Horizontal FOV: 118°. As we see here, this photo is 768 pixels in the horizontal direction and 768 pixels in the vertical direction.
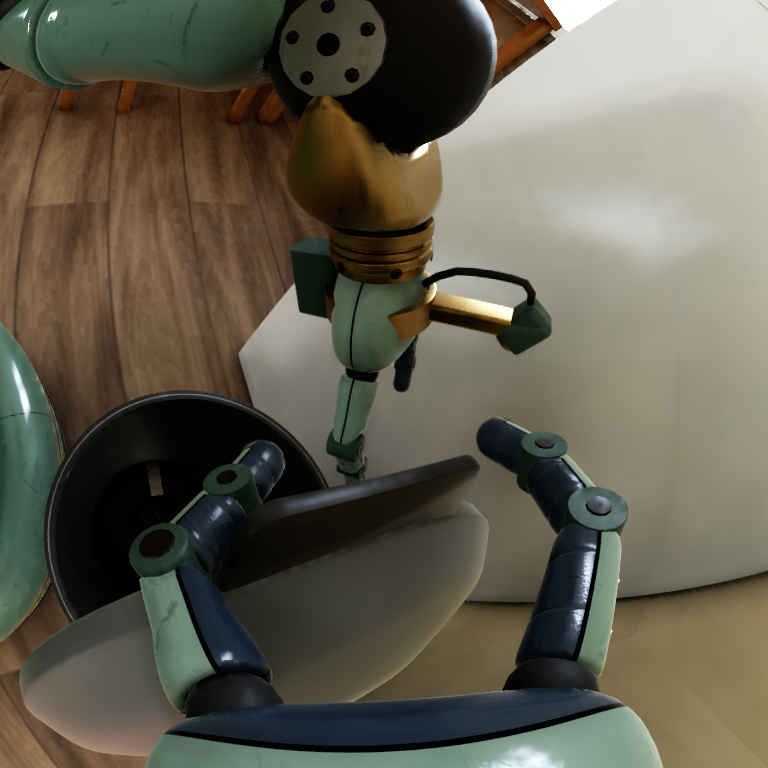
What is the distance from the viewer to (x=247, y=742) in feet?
0.067

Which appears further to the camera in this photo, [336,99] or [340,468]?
[340,468]

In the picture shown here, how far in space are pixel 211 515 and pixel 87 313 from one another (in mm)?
672

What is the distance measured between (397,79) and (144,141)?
1.008m

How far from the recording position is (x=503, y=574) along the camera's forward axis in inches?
13.10

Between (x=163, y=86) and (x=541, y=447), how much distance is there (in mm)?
1343

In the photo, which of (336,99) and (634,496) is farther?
(634,496)

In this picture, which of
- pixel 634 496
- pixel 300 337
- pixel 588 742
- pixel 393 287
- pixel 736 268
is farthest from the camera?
pixel 300 337

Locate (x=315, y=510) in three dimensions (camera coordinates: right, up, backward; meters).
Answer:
(-0.013, -0.023, -0.065)

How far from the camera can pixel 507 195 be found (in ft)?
0.881

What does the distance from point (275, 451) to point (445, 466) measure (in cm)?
4.2

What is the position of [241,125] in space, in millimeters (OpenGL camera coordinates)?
(-437, 792, -892)

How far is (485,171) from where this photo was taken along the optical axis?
0.907 feet

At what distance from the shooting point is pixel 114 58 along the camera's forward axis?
7.4 cm

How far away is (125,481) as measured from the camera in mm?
451

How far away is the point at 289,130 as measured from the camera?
3.362 ft

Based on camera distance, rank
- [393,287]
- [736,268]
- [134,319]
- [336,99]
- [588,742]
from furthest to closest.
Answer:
[134,319]
[736,268]
[393,287]
[336,99]
[588,742]

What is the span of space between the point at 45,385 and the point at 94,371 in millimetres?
93

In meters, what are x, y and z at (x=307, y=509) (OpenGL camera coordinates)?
(-0.014, -0.023, -0.064)

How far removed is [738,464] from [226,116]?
1335 mm

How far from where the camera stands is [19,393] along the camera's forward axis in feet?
0.925

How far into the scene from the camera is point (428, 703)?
1.06 inches

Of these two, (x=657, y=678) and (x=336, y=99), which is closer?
(x=336, y=99)
